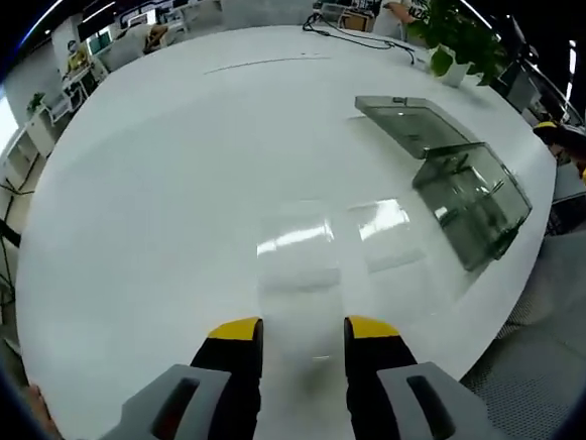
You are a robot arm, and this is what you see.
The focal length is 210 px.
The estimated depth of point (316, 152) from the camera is 208 millimeters.
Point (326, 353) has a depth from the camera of 119 millimeters.
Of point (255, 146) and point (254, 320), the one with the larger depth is point (255, 146).
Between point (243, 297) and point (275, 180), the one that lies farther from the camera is point (275, 180).
